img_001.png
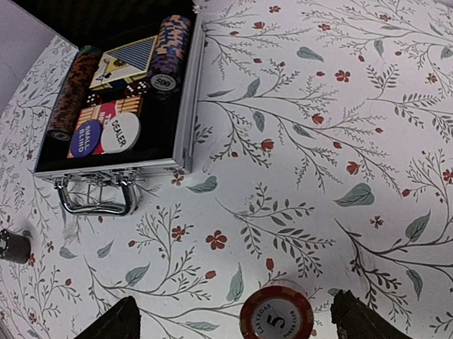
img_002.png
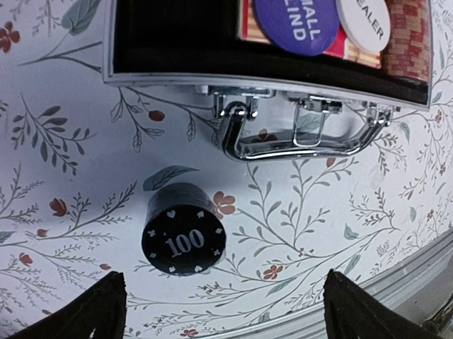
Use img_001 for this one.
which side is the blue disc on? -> left
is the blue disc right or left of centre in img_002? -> right
